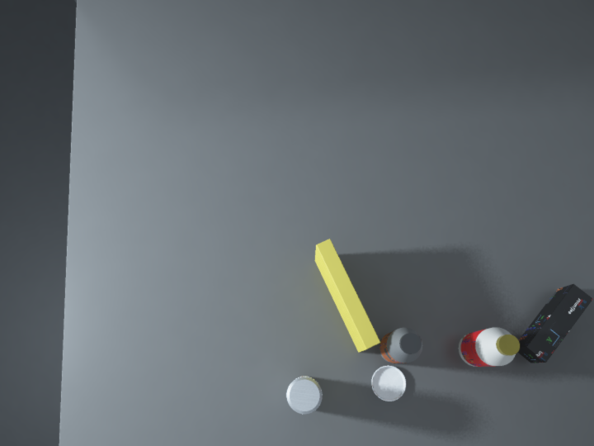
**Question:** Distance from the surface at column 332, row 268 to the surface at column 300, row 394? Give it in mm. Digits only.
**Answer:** 195

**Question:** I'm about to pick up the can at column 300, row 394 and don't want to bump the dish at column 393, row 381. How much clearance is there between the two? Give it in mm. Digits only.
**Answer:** 88

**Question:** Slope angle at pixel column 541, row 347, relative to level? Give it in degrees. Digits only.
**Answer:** 0

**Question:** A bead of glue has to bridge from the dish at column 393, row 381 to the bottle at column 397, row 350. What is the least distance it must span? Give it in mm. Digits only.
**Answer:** 5

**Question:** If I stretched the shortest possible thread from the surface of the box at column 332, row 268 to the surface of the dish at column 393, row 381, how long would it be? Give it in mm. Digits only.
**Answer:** 38

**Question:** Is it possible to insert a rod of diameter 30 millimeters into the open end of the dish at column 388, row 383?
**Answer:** Yes.

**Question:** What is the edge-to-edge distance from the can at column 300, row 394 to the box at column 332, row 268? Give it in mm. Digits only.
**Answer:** 88

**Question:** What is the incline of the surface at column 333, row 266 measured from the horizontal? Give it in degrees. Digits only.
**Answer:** 0

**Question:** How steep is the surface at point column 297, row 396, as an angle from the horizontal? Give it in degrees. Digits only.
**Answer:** 0

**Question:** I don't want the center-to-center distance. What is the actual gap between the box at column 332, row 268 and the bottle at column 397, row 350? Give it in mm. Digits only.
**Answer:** 14

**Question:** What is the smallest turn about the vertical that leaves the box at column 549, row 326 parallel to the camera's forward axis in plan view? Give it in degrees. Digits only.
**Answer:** 44

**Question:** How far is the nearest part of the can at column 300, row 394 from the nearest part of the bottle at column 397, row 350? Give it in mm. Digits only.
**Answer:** 119

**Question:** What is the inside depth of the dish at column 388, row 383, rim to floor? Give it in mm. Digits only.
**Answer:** 7

